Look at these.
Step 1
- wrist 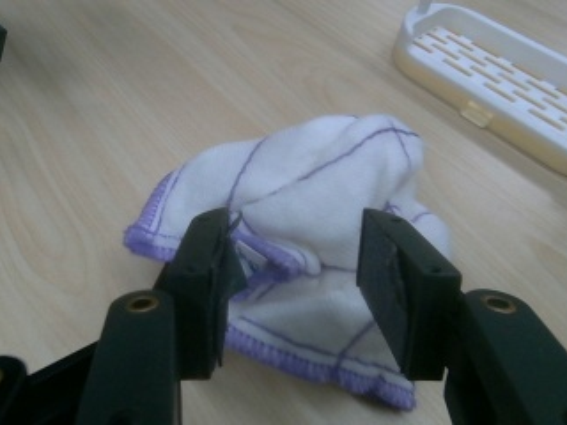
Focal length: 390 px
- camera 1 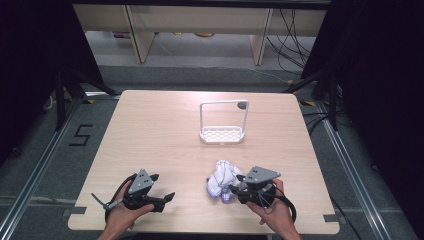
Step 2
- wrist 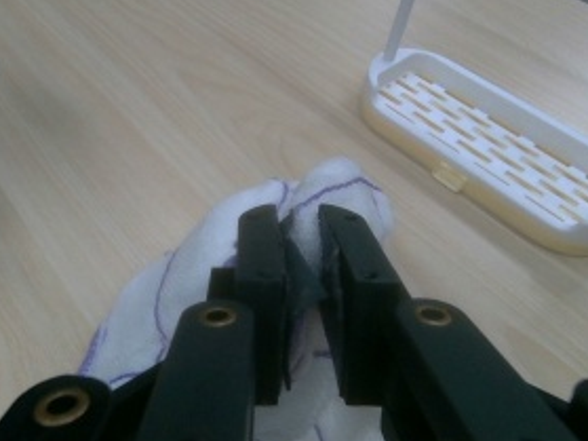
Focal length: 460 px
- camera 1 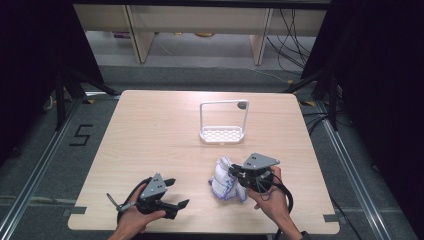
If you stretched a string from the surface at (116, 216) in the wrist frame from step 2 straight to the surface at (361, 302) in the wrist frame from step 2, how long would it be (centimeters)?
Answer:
18
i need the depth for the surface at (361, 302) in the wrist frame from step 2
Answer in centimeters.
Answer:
8
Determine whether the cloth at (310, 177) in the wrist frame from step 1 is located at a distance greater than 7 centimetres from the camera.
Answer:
yes
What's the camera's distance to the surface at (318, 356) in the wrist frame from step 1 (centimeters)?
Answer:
11
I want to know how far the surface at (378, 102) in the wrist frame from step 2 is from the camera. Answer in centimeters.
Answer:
28
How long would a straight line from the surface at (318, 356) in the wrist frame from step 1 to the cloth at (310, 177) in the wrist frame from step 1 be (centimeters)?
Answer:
5
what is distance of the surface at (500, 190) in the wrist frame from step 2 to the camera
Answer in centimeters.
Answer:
25
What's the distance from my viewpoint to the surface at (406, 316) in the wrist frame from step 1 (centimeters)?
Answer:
8
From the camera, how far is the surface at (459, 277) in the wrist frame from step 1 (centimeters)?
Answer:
7
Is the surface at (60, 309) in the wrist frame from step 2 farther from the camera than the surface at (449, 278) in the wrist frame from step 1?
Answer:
yes
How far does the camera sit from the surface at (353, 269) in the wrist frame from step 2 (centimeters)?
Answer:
8
